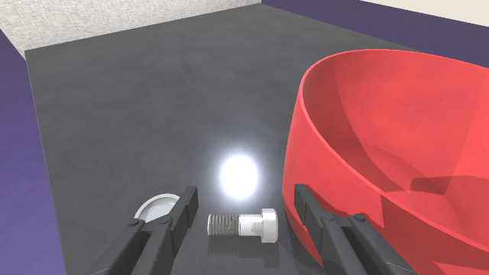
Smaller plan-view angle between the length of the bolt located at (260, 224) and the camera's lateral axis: 0°
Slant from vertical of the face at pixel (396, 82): 1°
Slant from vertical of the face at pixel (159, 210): 89°
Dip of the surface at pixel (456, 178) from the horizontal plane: 85°
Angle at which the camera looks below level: 46°
